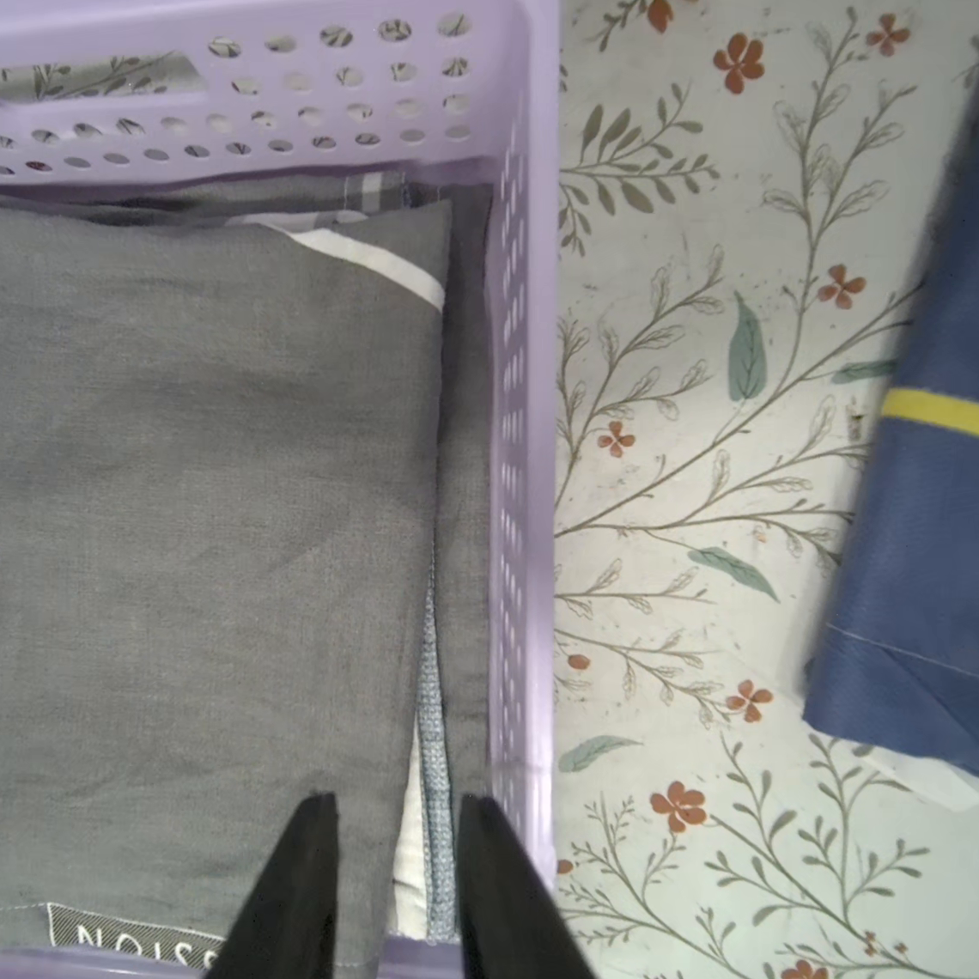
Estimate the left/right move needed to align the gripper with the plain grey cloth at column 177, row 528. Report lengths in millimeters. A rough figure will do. left 77
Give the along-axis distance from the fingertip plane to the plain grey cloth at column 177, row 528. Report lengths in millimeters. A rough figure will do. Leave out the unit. 103
